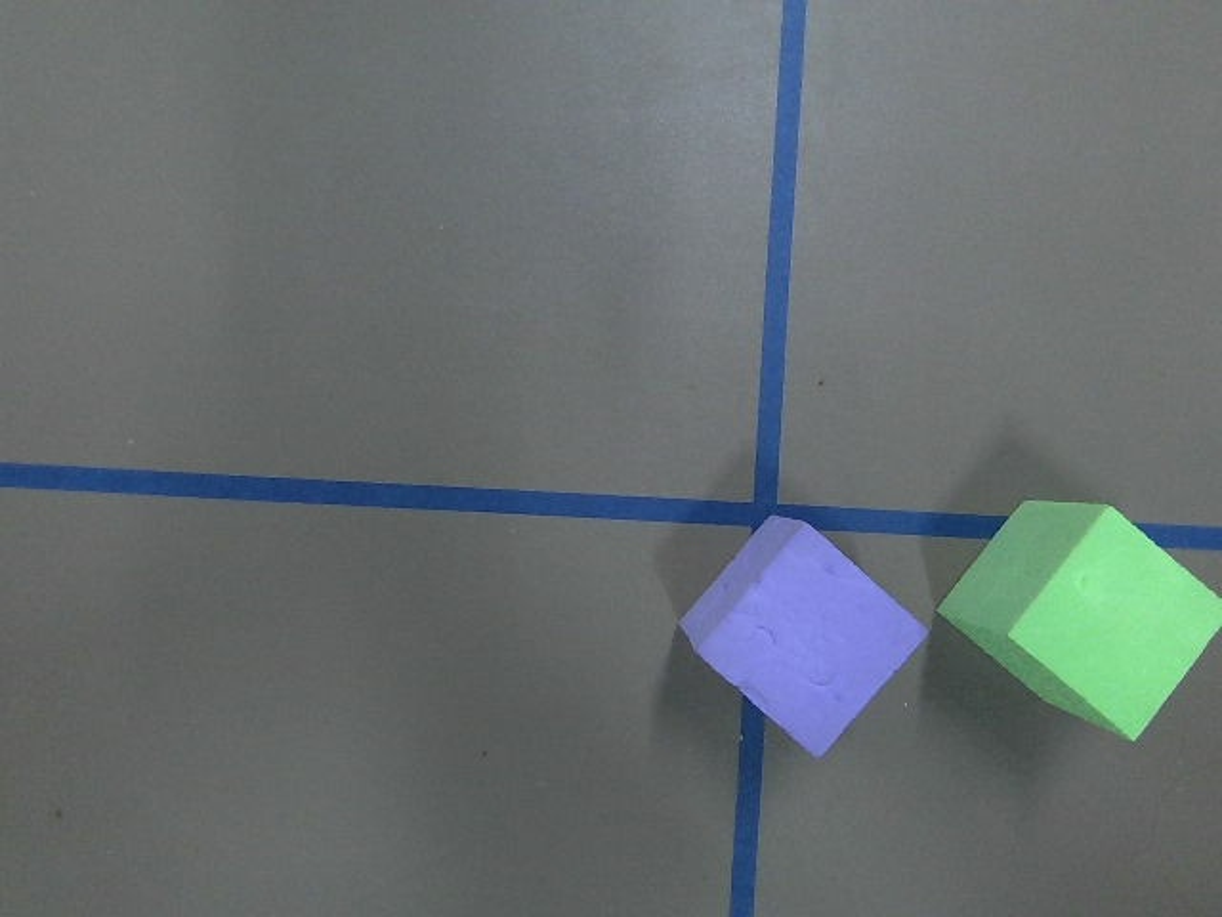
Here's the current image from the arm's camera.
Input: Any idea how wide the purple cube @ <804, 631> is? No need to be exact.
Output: 0.07 metres.
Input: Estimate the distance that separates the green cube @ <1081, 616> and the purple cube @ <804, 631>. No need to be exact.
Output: 0.10 metres.
